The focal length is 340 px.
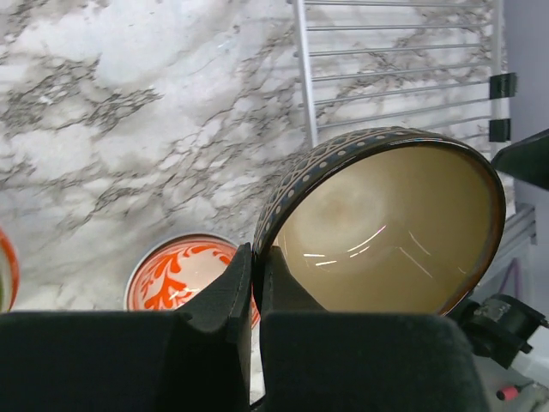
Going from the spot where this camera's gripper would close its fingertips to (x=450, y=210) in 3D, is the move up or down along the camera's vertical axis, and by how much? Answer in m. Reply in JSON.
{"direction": "up", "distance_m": 0.019}

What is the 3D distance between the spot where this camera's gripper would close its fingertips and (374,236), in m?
0.068

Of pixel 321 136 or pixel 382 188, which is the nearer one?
pixel 382 188

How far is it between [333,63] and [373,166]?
0.920 feet

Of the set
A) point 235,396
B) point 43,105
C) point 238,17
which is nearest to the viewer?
point 235,396

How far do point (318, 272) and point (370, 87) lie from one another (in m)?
0.328

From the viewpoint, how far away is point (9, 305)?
19.7 cm

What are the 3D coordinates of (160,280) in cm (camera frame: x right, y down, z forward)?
(-10.9, 6.5, 31.3)

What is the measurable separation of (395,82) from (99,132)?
1.188 ft

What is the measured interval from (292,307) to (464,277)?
0.406ft

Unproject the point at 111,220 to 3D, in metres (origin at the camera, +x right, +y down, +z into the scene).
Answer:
(-0.154, 0.009, 0.310)

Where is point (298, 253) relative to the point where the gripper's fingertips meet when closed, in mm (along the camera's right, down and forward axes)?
(17, 3, 22)

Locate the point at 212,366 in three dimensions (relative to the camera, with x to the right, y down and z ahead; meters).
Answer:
(-0.010, 0.024, 0.052)

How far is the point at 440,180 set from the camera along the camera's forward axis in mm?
152

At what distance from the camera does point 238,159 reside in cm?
35.9

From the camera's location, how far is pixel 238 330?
0.235 feet

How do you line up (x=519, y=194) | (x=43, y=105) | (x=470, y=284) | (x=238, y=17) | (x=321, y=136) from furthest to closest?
1. (x=519, y=194)
2. (x=321, y=136)
3. (x=238, y=17)
4. (x=43, y=105)
5. (x=470, y=284)

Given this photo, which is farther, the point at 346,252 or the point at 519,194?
the point at 519,194

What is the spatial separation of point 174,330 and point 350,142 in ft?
0.340

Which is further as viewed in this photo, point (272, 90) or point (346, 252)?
point (272, 90)

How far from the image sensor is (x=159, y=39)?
0.303 meters

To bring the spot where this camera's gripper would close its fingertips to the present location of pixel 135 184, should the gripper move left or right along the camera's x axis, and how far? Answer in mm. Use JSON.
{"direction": "left", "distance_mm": 127}

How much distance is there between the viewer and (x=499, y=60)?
54.1 centimetres

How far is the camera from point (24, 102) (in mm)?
265

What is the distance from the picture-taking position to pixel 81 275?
30.7cm

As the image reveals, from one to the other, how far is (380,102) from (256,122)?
0.594 ft

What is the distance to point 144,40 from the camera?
0.976ft
